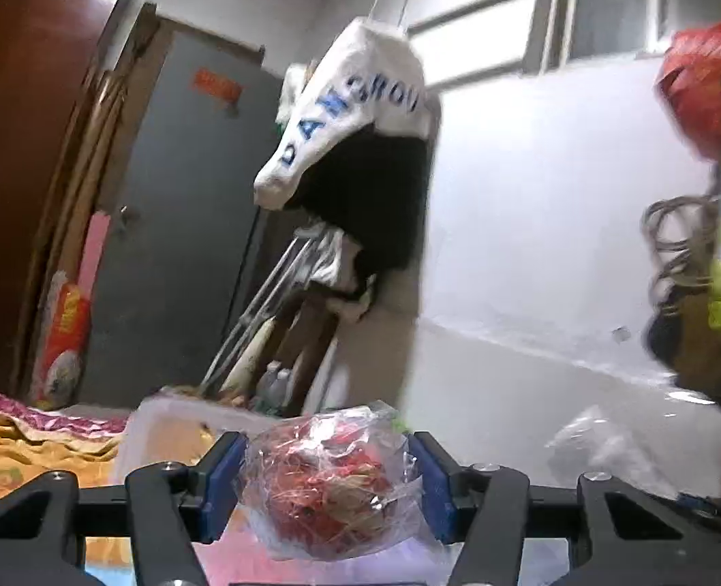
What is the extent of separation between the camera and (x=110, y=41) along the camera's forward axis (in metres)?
2.241

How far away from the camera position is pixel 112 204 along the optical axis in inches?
94.84

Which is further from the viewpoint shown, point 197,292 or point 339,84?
point 197,292

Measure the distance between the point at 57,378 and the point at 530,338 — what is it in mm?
2200

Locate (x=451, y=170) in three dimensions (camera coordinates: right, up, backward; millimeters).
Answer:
(260, 349, -1407)

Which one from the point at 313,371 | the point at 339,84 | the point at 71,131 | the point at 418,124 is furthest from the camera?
the point at 71,131

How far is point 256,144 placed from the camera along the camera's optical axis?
8.974 feet

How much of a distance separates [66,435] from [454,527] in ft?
3.766

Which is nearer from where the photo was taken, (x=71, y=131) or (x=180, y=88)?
(x=71, y=131)

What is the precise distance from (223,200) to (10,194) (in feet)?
3.829

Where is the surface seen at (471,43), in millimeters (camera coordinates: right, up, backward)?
(358, 793, -1451)

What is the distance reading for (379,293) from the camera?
155.9 centimetres

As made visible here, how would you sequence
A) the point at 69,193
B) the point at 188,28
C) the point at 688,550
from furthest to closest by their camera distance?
the point at 188,28 → the point at 69,193 → the point at 688,550

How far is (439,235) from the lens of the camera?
4.546 feet

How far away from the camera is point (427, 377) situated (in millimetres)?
1283

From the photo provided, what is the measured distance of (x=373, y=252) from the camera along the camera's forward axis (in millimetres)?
1405

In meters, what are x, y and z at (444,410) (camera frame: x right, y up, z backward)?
(0.206, -0.282, -1.202)

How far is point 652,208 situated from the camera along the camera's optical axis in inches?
24.70

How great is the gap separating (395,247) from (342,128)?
0.375 metres

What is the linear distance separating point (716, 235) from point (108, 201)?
2623 millimetres

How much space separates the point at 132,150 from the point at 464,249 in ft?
6.308

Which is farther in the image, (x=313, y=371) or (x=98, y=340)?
(x=98, y=340)

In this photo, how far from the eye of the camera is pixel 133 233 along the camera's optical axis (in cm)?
246.9
